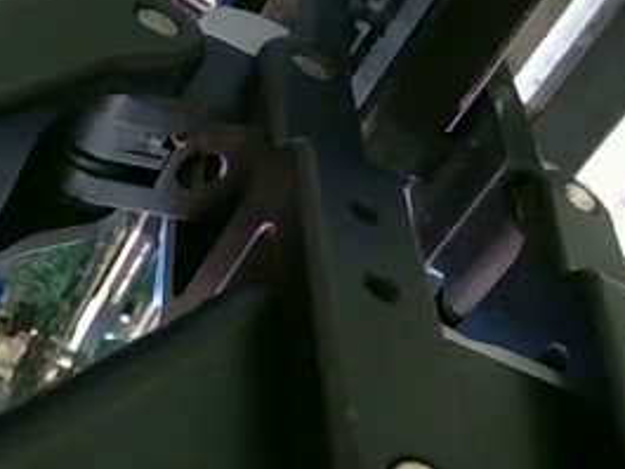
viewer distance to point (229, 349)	8.0cm.
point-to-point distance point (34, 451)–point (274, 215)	3.7cm.
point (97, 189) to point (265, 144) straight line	2.1cm.
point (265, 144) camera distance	10.4cm.
